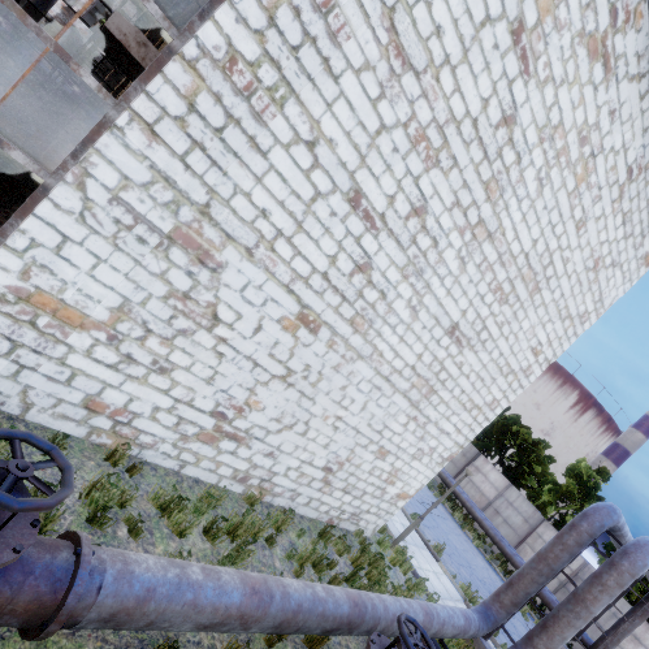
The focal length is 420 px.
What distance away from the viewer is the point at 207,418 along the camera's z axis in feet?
23.1

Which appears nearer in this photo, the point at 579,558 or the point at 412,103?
the point at 412,103

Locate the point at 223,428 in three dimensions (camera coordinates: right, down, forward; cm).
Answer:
(-174, 184, 728)

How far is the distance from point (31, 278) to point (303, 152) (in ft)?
11.7

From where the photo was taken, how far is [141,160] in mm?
5003

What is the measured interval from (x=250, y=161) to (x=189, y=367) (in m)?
3.07

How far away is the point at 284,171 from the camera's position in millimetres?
5680

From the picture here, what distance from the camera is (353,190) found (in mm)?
6197

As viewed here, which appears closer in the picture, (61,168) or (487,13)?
(61,168)

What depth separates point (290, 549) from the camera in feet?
26.0

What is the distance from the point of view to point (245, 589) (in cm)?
419

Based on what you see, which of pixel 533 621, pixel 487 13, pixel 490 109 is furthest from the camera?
pixel 533 621

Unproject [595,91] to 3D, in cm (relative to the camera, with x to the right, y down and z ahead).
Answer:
(468, -398, 714)

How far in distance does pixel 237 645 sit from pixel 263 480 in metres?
3.48

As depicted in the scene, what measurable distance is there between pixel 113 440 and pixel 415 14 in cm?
721

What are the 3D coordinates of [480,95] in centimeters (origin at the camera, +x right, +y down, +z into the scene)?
(235, -338, 631)

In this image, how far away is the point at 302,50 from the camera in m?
5.13

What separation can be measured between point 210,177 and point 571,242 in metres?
7.58

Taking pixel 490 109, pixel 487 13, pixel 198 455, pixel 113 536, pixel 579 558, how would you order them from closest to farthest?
pixel 113 536
pixel 487 13
pixel 490 109
pixel 198 455
pixel 579 558

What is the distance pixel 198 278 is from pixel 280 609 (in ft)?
13.8

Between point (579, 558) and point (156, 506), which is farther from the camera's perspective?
point (579, 558)

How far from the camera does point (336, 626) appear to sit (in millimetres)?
5135

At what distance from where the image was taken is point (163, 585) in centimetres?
356
